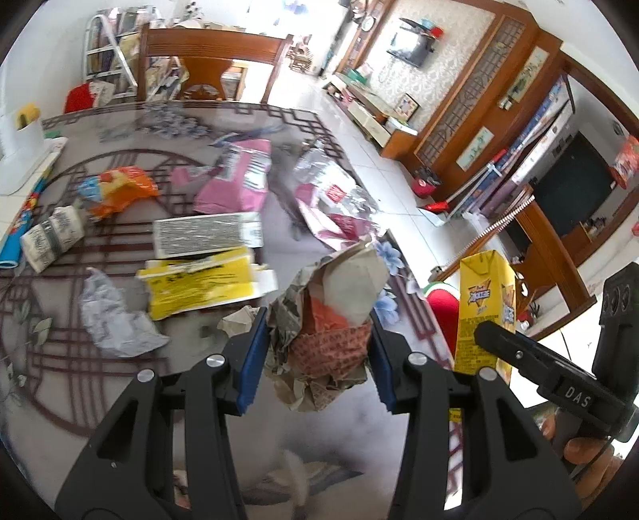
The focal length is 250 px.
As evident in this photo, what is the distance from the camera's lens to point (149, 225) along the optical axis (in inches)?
10.00

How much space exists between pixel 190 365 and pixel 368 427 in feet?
0.63

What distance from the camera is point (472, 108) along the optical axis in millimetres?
1658

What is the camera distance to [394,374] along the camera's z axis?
0.228 feet

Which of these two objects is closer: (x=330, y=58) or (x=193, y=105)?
(x=193, y=105)

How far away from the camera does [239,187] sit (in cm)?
27.1

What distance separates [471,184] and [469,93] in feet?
3.08

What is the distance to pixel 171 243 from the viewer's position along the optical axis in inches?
8.02

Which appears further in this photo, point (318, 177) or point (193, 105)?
point (193, 105)

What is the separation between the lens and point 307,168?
34.8 centimetres

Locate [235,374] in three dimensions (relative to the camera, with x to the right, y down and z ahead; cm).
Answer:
(-2.7, 4.0, 7.0)

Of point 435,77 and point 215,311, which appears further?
point 435,77

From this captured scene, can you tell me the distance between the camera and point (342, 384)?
0.308ft

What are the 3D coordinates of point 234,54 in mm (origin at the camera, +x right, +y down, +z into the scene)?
(-214, -502, 453)

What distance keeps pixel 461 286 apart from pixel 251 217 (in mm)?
207

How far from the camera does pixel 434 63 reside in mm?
1947

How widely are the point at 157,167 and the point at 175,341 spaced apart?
10.66 inches

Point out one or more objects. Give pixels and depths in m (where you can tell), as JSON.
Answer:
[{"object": "silver box", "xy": [208, 236], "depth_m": 0.223}, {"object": "pink bag", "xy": [240, 180], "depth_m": 0.269}, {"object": "orange bag", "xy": [116, 188], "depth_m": 0.207}, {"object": "grey paper wad", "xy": [116, 320], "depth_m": 0.141}, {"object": "patterned table", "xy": [100, 380]}, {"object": "yellow wrapper", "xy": [200, 284], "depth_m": 0.209}]
